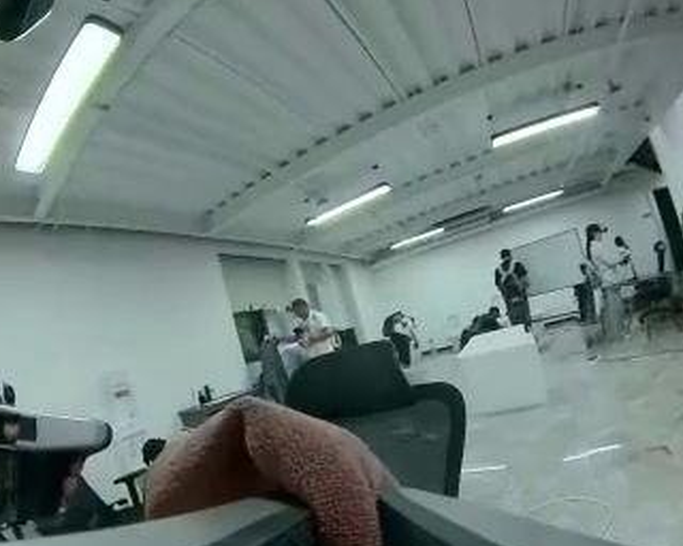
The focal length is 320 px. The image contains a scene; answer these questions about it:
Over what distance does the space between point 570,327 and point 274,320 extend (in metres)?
4.90

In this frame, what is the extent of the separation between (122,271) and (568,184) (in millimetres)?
6259

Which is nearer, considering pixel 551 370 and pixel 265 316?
pixel 551 370

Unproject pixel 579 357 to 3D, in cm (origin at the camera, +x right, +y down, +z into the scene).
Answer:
(306.6, 99.7, 342.8)

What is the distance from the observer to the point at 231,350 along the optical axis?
4.05m

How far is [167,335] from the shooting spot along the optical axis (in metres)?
3.38

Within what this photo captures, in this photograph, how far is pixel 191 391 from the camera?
3331mm

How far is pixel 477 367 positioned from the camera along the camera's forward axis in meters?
2.88

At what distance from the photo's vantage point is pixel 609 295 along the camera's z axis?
11.654ft

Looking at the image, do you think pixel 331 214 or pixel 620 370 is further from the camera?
pixel 331 214

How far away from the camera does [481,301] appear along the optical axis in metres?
5.05

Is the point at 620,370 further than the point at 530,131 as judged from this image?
No

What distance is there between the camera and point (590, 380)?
2.57 metres

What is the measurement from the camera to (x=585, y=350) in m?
3.60

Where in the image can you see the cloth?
[289, 470]

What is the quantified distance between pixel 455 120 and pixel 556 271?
9.686 feet

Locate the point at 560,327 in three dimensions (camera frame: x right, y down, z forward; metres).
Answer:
(3.747, 0.832, 4.772)

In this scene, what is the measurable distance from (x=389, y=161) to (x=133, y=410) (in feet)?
13.09
